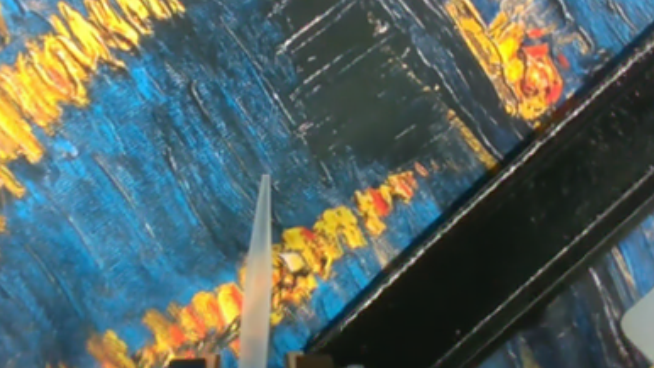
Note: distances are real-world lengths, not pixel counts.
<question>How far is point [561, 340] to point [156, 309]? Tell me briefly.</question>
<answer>distance from point [561, 340] to point [156, 309] is roughly 153 mm</answer>
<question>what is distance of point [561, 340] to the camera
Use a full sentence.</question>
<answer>Relative to the camera, point [561, 340] sits at a depth of 302 mm.</answer>
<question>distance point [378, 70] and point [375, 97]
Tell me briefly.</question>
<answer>distance from point [378, 70] to point [375, 97] is roughly 9 mm</answer>
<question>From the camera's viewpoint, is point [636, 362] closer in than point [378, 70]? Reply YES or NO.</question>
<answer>NO</answer>
